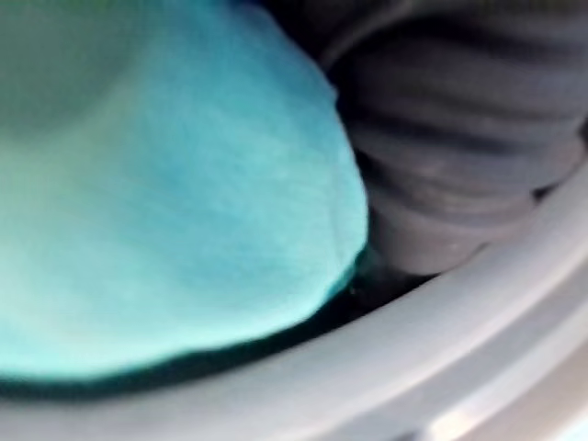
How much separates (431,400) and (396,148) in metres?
0.074

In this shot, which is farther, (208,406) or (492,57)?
(208,406)

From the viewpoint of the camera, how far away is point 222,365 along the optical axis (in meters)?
0.067

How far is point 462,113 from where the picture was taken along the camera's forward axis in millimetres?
48

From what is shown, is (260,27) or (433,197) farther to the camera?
(433,197)

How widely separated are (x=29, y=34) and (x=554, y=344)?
0.167 meters

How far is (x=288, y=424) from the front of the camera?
72mm

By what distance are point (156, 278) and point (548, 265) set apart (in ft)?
0.424

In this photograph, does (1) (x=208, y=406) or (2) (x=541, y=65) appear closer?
(2) (x=541, y=65)

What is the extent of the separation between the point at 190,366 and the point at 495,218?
0.263 ft

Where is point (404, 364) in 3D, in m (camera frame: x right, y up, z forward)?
(0.032, -0.042, 0.087)

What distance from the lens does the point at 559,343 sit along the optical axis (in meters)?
0.106

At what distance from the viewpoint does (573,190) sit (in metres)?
0.102

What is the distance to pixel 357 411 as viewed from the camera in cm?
7.7

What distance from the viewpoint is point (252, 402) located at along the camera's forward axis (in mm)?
64

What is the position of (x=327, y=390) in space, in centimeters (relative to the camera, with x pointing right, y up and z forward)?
(0.7, -4.1, 7.0)

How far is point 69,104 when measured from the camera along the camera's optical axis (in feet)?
0.214

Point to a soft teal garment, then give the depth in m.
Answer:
[164, 202], 0.047 m
